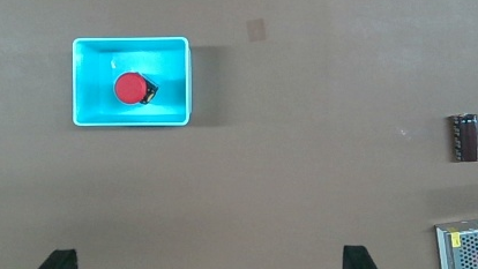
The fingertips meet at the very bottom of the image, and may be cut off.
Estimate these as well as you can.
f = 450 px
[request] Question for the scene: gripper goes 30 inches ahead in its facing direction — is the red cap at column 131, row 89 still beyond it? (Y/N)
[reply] N.
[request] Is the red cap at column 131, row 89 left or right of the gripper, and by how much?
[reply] 123 millimetres to the left.
